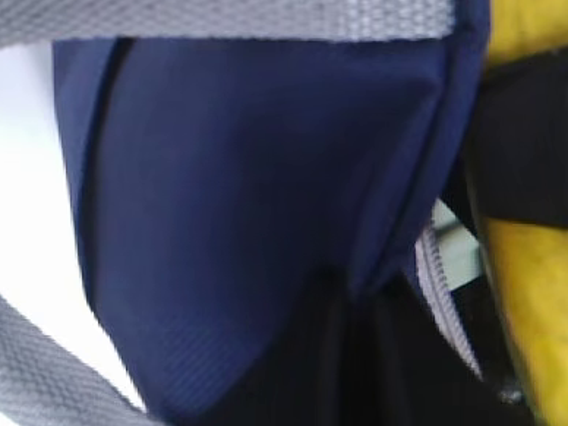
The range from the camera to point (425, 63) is 10.4 cm.
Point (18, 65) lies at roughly 28.4 cm from the camera.
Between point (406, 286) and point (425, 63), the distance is 3.4 cm.
